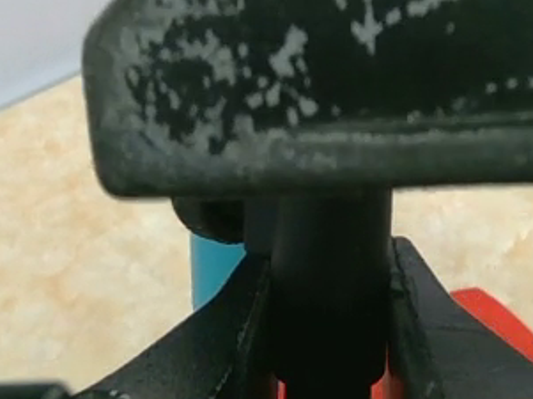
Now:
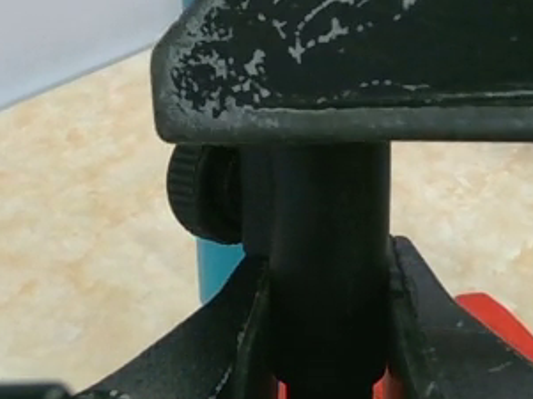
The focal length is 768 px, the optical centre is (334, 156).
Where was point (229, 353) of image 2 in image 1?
on the gripper
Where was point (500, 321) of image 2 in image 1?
[498, 318]
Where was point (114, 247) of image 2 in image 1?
[95, 258]
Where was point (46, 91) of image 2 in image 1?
[23, 100]
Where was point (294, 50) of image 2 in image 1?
moved
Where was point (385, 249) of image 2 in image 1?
on the gripper
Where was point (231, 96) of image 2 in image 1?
moved
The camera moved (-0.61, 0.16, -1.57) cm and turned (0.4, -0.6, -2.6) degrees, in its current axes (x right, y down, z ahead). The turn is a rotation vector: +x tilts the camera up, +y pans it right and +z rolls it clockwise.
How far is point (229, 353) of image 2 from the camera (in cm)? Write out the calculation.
In image 1: it moves with the camera, so can't triangulate
Depth by eye ≈ 8.9 cm
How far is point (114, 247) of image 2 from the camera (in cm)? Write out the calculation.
In image 1: (95, 258)
Lens distortion: small
With the camera's turn undone = (95, 258) rotated by (-0.4, 0.6, 2.6) degrees = (99, 252)
Parallax in x = 99 − 114 = -15 px
Pixels from centre = 99 − 334 = -235 px
Depth = (focal length × move right − pixels from centre × move ahead) / parallax = (768 × (-0.61) − (-235) × (-1.57)) / (-15) = (-468.48 − 368.95) / (-15) = -837.43 / (-15) = 55.8 cm
